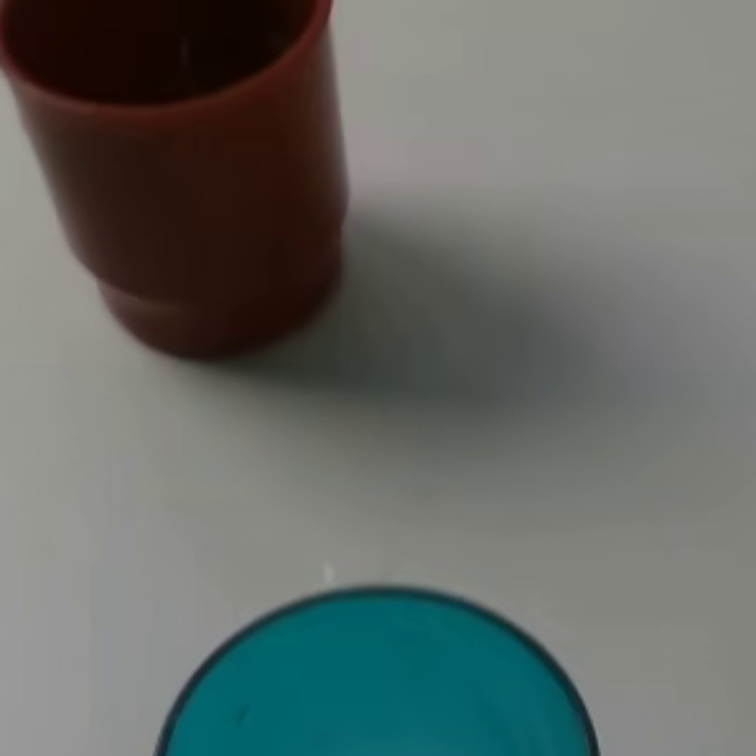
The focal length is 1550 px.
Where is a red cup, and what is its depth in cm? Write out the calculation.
Pixel: (156, 39)
Endpoints: (33, 144), (341, 122)
Size in pixels = sqrt((341 - 33)**2 + (144 - 122)**2) = 309 px
Physical size ~ 7.7 cm
Depth = focal length * physical size / size in pixels = 1550 * 7.7 / 309 = 38.6 cm
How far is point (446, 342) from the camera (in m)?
0.414
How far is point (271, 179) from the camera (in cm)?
37.3
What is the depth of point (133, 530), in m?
0.389
